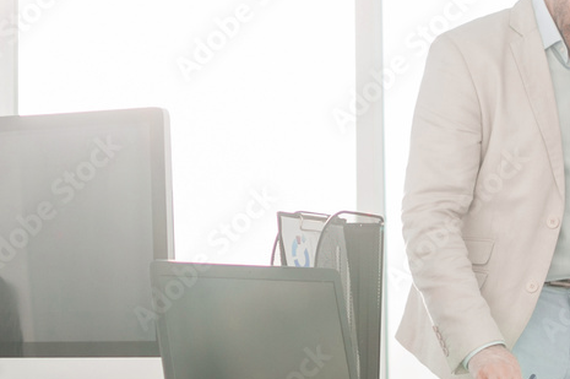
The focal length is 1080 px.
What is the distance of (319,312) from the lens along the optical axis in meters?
1.65

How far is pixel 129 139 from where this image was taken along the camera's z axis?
1833mm

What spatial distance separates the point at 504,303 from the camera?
191 centimetres

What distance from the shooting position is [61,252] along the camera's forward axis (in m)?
1.85

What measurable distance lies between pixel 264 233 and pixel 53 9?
1307 millimetres

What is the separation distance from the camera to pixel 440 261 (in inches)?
72.4

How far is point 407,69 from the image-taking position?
411 cm

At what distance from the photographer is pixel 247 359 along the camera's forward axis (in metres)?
1.52

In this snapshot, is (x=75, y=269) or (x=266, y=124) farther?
(x=266, y=124)

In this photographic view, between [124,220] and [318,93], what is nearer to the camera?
[124,220]

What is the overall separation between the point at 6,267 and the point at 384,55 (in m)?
2.50

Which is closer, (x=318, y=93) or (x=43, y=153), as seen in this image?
(x=43, y=153)

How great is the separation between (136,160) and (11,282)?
31 cm

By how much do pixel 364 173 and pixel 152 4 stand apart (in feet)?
3.71

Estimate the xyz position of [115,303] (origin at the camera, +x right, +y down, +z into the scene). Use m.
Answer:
(-0.28, 0.19, 1.80)

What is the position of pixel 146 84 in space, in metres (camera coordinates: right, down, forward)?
(-0.55, -0.42, 4.36)

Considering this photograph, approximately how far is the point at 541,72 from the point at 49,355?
3.35 feet

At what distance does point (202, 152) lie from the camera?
4.25 meters

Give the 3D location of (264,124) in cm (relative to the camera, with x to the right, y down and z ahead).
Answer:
(-8, -25, 421)

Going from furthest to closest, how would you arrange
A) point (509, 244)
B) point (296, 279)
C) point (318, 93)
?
point (318, 93)
point (509, 244)
point (296, 279)

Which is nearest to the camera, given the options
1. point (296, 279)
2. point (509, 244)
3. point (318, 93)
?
point (296, 279)

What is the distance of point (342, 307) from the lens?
5.50ft

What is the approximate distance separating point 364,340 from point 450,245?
0.73 feet
